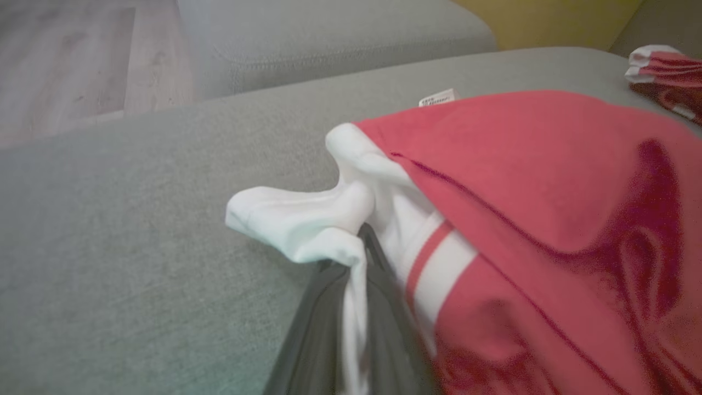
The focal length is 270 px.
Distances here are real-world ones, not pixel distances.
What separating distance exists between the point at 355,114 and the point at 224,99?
0.112m

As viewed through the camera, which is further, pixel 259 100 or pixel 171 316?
pixel 259 100

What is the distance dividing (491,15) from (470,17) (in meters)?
0.072

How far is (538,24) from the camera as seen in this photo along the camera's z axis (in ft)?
1.638

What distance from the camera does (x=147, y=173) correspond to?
0.152 m

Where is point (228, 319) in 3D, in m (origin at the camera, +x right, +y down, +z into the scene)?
(-0.047, 0.043, 0.102)

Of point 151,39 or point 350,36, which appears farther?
point 151,39

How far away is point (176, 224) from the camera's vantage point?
5.06 inches

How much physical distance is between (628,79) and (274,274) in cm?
39.9

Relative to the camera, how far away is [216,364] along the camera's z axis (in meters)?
0.093

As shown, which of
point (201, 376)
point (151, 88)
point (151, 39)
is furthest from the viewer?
point (151, 39)

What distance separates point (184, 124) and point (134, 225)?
9.4 centimetres

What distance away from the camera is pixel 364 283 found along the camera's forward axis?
0.077 metres

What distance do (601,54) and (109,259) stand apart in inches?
23.98

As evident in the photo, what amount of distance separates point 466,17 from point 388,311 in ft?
2.121

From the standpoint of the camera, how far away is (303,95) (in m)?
0.224

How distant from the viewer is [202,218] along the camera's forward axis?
0.431 feet

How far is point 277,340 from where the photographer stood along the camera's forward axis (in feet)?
0.323

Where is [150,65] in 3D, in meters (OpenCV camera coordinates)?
(-0.788, -0.566, 1.019)

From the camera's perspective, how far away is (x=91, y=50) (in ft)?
3.570

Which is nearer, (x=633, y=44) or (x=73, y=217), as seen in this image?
(x=73, y=217)

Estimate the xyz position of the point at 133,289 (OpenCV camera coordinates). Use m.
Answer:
(-0.090, 0.033, 0.107)

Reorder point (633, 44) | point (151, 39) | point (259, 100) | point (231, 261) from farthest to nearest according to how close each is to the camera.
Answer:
point (151, 39) → point (633, 44) → point (259, 100) → point (231, 261)
